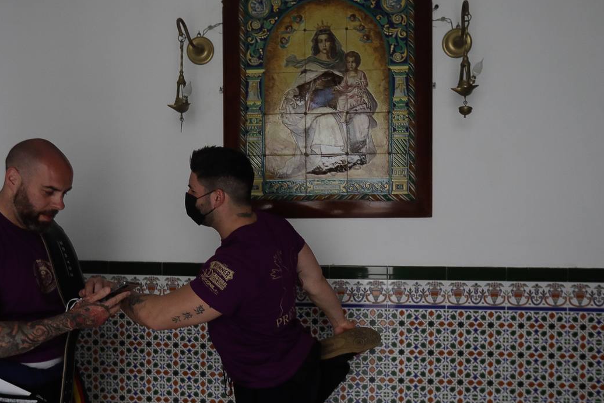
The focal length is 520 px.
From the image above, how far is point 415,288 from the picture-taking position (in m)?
2.61

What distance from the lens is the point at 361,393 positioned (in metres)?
2.63

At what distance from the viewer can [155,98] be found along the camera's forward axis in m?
2.74

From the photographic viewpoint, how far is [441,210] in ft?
8.61

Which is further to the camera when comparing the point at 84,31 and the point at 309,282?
the point at 84,31

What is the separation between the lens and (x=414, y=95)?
103 inches

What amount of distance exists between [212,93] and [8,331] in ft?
4.96

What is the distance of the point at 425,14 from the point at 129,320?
2.15 m

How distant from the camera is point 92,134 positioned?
276 cm

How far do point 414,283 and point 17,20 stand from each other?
2.51 meters

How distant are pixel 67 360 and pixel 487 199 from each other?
6.59 feet

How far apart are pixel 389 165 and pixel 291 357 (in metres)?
1.11

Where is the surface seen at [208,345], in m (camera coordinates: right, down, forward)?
(-0.49, 0.75, 2.69)

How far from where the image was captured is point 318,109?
2.67 meters

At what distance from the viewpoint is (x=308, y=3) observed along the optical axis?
8.77ft

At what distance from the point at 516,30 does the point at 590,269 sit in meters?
1.20

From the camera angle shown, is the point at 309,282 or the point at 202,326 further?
the point at 202,326

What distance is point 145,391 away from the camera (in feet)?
8.87

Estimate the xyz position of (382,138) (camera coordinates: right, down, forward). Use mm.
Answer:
(400, -311, 2642)

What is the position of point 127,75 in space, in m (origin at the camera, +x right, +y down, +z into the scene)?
(-0.92, -0.66, 2.75)
